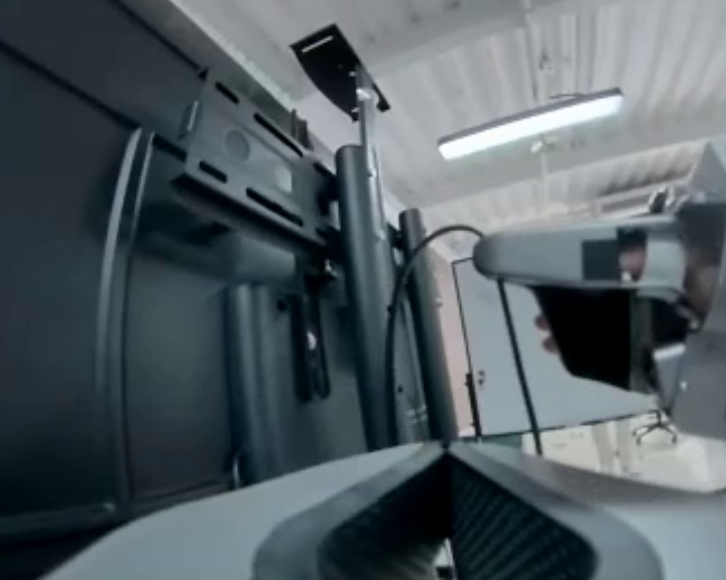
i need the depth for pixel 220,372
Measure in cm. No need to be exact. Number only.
31
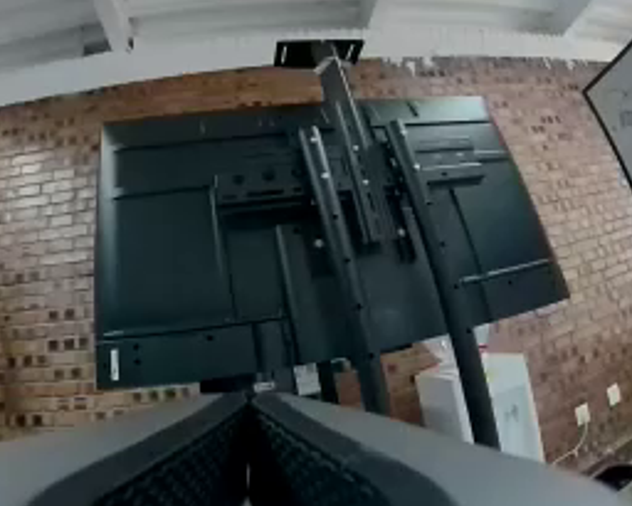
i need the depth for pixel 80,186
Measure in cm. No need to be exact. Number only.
145
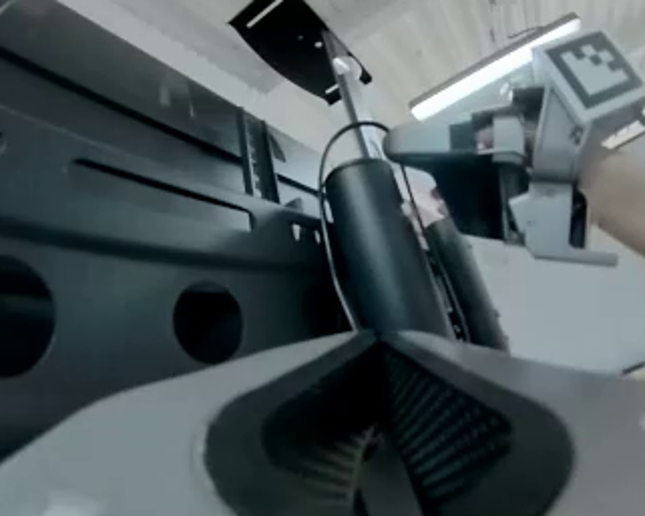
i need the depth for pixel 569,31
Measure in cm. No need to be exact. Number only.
101
